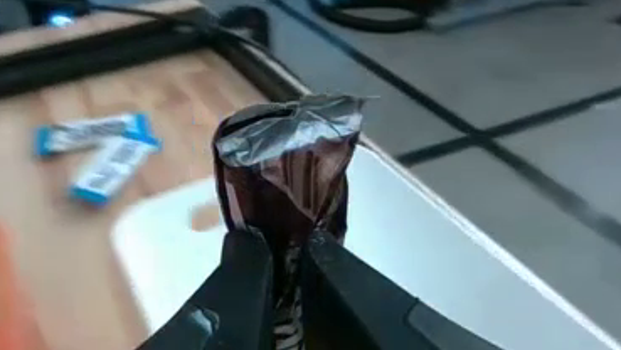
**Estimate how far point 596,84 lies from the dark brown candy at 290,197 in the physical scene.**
250.7 cm

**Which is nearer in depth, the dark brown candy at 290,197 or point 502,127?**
the dark brown candy at 290,197

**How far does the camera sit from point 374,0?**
292.3 cm

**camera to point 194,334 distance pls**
6.4 cm

